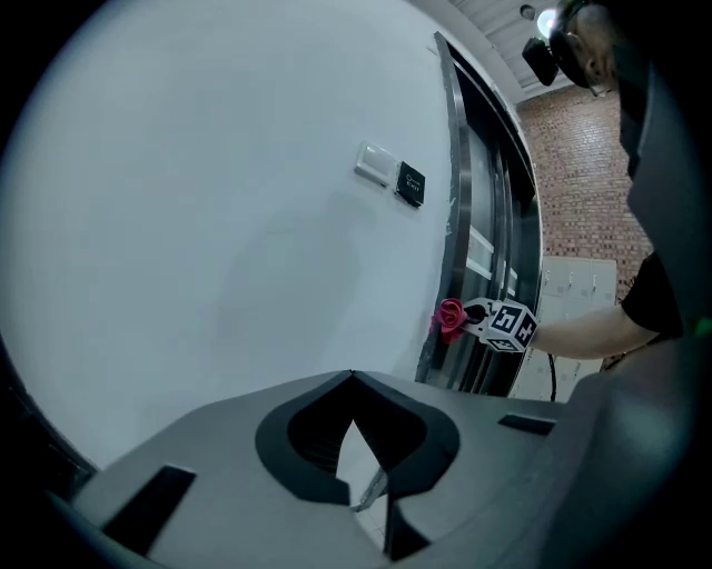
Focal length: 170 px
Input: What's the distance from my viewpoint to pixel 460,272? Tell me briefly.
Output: The depth is 0.416 meters.
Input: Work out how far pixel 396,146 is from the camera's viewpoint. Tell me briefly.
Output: That's 0.337 meters.
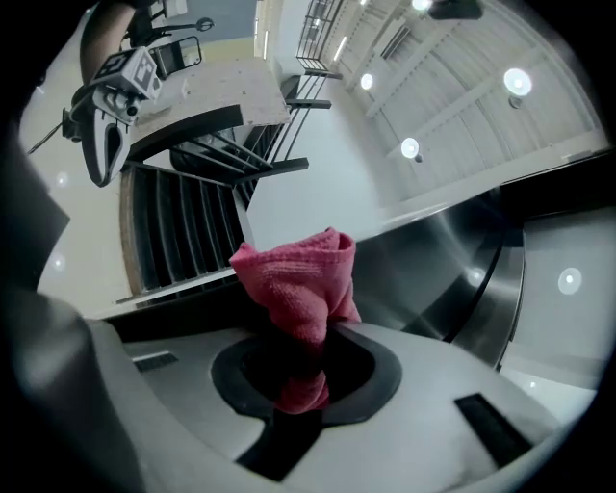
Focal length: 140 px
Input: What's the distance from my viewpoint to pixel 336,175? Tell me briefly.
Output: The depth is 3.316 meters.
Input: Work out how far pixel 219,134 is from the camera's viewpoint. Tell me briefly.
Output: That's 1.093 meters.
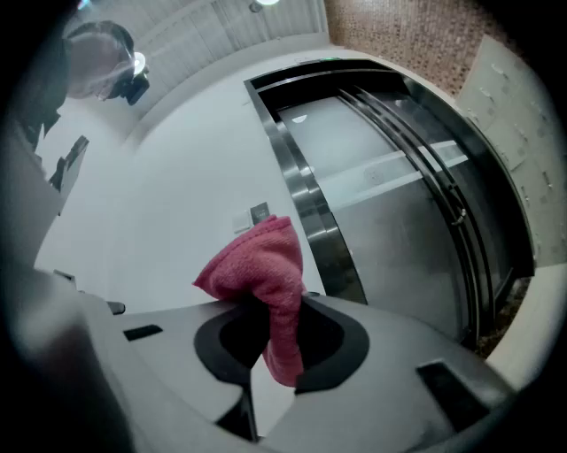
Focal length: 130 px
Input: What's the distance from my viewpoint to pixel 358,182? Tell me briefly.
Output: The depth is 0.699 meters.
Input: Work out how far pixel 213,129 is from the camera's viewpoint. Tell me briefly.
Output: That's 0.927 meters.
